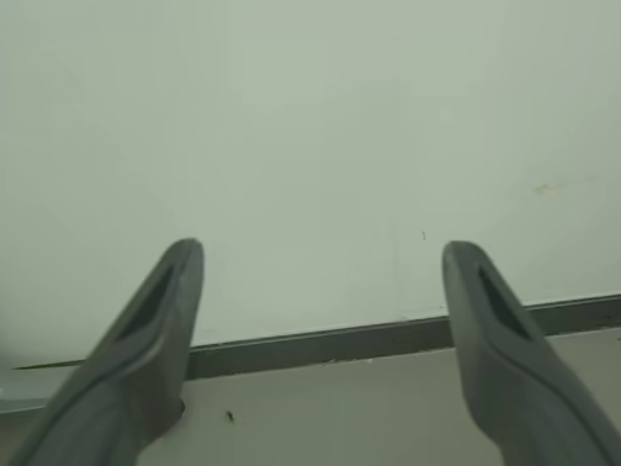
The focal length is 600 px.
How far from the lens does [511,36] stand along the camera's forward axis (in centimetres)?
49.2

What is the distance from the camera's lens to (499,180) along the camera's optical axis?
1.894 feet

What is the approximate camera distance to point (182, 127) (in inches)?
20.79

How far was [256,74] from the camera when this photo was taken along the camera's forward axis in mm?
502

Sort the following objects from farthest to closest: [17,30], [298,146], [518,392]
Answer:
[298,146], [17,30], [518,392]

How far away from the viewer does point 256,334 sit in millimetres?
687

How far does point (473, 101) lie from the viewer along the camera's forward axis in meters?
0.53

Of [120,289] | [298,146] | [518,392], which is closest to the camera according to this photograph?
[518,392]

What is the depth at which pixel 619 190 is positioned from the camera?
0.59 metres

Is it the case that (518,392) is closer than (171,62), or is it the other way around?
(518,392)

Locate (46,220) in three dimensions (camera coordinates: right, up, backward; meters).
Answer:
(-0.247, 0.012, -0.577)

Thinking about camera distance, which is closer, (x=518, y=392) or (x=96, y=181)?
(x=518, y=392)

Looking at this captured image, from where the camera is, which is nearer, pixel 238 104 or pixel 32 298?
pixel 238 104

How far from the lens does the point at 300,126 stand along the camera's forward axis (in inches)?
20.99

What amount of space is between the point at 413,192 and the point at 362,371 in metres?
0.23

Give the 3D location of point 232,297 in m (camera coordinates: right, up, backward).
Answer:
(-0.079, -0.070, -0.651)

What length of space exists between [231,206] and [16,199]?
0.648 ft

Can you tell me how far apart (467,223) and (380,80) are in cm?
18.5

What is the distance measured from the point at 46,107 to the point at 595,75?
472 millimetres

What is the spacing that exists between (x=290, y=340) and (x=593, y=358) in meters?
0.35

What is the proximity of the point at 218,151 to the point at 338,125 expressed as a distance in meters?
0.11

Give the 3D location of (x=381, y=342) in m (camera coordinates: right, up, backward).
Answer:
(0.088, -0.127, -0.699)

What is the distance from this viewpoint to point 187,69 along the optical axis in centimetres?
49.7
